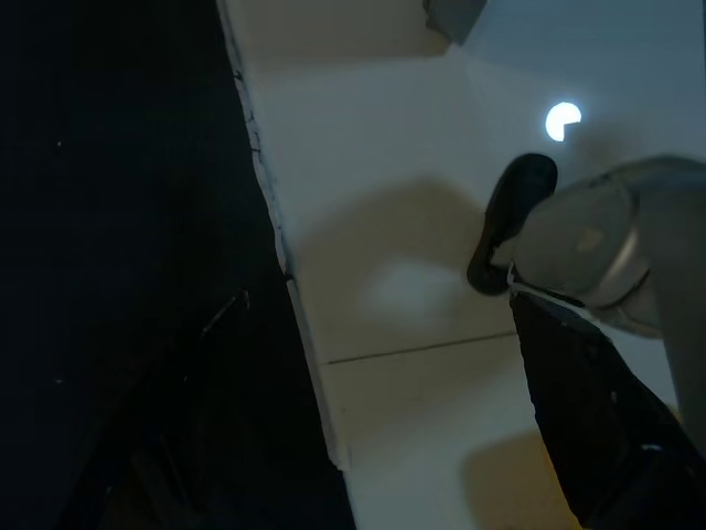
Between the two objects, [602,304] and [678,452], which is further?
[602,304]

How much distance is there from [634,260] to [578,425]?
0.144 metres

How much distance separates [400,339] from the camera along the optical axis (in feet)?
1.922

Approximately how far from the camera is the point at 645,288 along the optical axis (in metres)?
0.193

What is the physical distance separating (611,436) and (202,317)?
7.7 centimetres

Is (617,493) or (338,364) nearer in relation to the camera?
(617,493)

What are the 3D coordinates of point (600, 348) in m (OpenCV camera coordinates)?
(0.044, 0.015, 0.078)

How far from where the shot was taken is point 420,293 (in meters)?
0.581

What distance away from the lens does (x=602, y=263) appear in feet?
0.684

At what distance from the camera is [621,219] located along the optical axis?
20.2 cm

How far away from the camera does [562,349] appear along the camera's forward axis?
8.6 cm

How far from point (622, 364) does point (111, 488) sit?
8.3 cm

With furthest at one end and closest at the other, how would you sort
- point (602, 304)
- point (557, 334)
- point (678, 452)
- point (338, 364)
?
point (338, 364), point (602, 304), point (557, 334), point (678, 452)

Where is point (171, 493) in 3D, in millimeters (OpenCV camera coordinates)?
(-29, 37, 71)

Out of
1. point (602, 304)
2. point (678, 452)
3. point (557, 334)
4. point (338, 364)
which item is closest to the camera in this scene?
point (678, 452)

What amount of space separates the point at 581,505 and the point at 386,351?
1.683 ft

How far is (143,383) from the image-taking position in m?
0.074

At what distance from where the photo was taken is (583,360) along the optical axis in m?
0.079

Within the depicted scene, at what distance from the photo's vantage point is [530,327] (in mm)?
100

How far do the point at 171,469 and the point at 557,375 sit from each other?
7.3 centimetres

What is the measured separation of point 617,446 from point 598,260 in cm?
15.8

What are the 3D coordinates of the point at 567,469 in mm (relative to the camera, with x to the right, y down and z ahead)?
(41, 39, 84)
